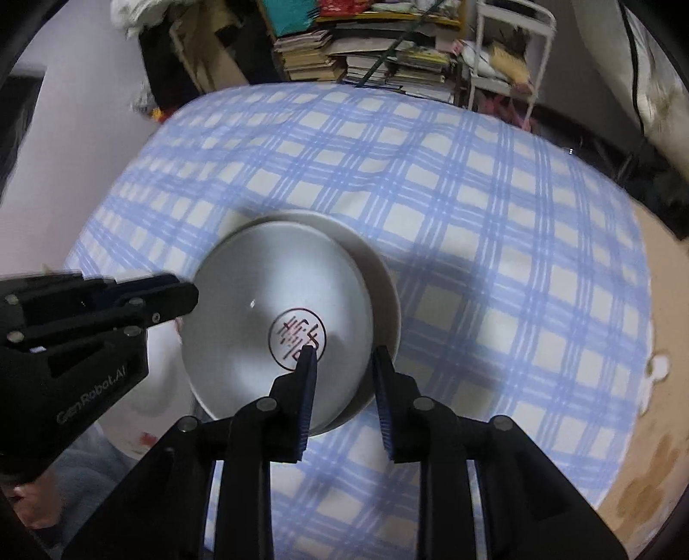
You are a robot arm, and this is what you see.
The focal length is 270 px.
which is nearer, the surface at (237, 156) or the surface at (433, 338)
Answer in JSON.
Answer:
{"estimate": "surface at (433, 338)"}
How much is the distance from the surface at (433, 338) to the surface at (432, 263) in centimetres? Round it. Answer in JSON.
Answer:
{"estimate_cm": 6}
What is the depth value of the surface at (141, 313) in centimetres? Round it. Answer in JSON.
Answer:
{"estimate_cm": 9}
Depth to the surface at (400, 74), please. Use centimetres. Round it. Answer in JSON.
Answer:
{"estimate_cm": 72}
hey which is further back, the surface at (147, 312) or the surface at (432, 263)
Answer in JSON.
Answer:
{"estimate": "surface at (432, 263)"}
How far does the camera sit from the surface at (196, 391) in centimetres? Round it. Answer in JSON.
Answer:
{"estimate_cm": 13}
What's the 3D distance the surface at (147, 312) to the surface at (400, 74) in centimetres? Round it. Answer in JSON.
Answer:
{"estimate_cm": 104}
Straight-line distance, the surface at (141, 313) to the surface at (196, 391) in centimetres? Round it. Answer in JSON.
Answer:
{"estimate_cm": 6}
